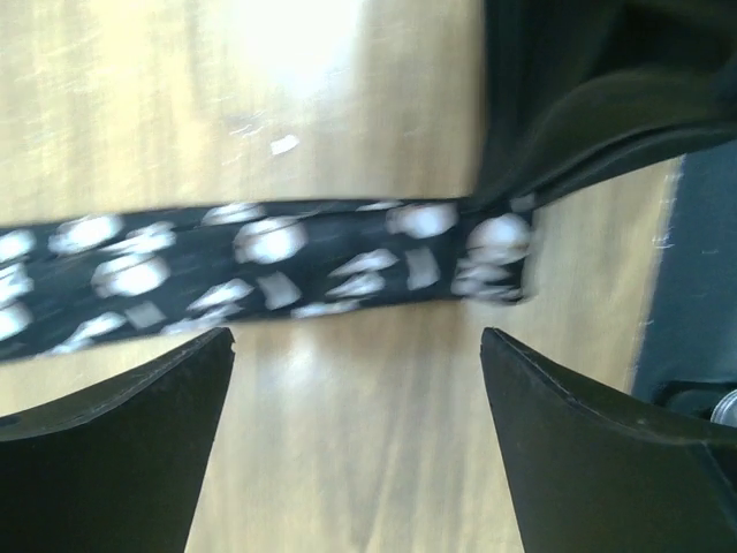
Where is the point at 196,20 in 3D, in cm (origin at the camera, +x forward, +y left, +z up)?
(15.9, 6.2, 9.3)

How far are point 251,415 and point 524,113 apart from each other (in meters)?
0.153

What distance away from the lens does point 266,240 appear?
17.0 cm

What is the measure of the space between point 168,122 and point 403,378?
0.134 meters

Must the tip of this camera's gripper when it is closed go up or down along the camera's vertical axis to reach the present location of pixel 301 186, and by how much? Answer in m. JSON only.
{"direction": "up", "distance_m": 0.055}

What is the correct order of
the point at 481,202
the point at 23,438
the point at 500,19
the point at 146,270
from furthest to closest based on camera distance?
the point at 146,270 → the point at 481,202 → the point at 500,19 → the point at 23,438

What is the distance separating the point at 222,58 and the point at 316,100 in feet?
0.120

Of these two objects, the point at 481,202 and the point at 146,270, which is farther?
the point at 146,270

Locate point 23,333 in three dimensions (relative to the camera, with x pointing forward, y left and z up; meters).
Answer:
(0.180, 0.141, -0.021)

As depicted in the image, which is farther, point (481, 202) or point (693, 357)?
point (693, 357)

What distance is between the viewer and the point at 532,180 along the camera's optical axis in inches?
4.90

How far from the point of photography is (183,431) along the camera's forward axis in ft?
0.378

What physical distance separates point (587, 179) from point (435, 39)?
79 millimetres

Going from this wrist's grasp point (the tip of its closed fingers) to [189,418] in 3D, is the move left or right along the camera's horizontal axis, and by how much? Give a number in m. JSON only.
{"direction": "left", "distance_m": 0.042}

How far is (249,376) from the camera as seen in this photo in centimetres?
18.6

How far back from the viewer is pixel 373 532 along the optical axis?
20.1 cm

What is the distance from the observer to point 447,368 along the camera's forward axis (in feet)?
0.604

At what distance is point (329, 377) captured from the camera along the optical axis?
18.6 centimetres

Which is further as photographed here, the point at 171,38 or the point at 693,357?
the point at 693,357

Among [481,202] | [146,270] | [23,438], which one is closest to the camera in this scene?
[23,438]

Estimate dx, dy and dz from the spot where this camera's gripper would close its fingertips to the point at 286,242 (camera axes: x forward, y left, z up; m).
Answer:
(0.021, 0.026, 0.034)

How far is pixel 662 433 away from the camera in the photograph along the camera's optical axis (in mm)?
64

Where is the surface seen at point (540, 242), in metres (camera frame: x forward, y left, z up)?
(0.173, -0.065, 0.015)

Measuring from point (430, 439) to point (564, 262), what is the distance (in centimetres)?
9.1

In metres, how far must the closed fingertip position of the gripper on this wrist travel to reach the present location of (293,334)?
0.042

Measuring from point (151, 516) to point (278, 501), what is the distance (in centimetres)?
10.9

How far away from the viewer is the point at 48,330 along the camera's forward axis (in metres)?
0.180
